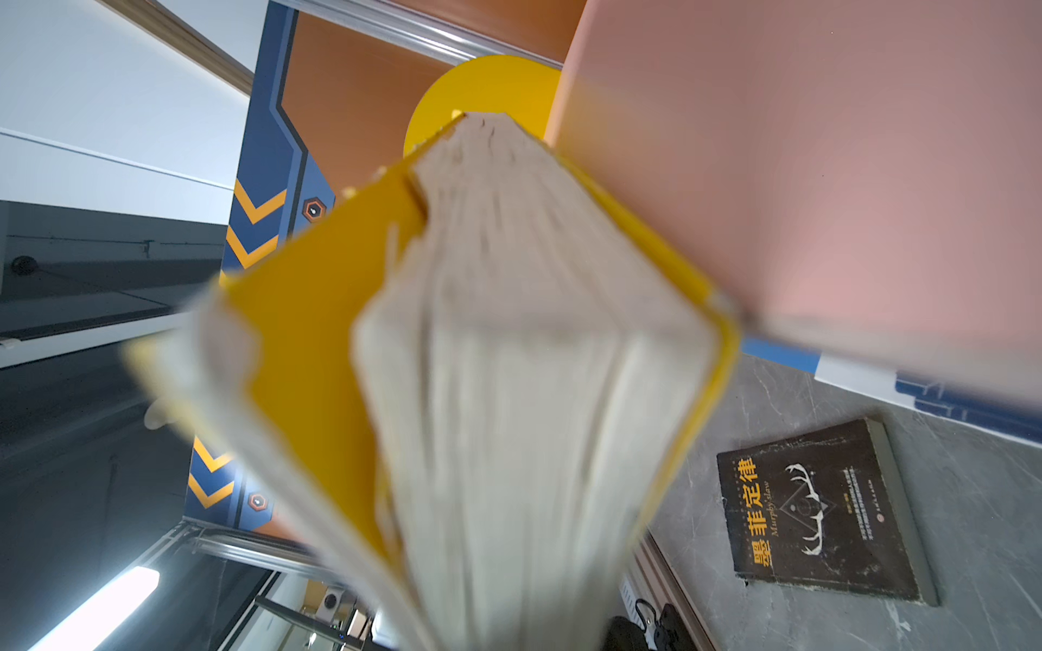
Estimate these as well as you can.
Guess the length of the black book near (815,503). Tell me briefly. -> I'd say 211 mm.
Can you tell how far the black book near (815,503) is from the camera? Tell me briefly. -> Estimated at 405 mm.
